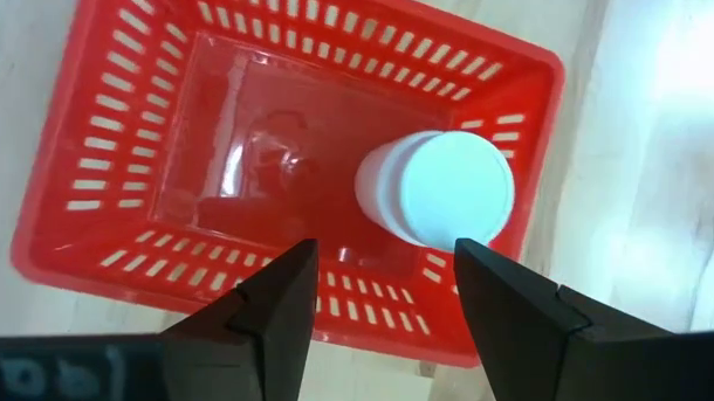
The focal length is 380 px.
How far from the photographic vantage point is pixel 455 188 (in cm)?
11.1

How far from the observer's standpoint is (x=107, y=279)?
0.11 metres

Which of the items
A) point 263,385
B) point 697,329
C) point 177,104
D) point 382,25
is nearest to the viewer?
point 263,385

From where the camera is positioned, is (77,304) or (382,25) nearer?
(382,25)

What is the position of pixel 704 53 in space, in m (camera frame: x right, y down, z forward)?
(0.187, -0.080, 0.202)

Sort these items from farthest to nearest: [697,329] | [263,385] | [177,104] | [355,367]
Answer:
1. [697,329]
2. [355,367]
3. [177,104]
4. [263,385]

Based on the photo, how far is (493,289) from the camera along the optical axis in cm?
8.3

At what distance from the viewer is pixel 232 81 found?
0.538ft

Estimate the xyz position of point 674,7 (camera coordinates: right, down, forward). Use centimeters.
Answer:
(16.8, -10.2, 19.8)

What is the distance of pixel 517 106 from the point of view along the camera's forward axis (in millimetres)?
145

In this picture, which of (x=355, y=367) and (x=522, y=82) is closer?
(x=522, y=82)

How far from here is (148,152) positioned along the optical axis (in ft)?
0.50

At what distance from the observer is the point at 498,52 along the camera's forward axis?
0.432ft

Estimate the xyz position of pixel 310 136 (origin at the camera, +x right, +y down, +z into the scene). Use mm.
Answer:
(-21, -29, 171)

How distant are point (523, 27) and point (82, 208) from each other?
20.3 centimetres

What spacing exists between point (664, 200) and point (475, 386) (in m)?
0.14

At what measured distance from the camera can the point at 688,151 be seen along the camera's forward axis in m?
0.20

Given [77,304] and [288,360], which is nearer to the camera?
[288,360]

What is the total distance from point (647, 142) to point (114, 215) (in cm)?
25.5

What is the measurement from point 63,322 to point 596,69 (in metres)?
0.28

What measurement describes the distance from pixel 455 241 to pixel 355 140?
0.08 m

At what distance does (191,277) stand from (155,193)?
0.167 ft

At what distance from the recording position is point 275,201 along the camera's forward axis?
170mm
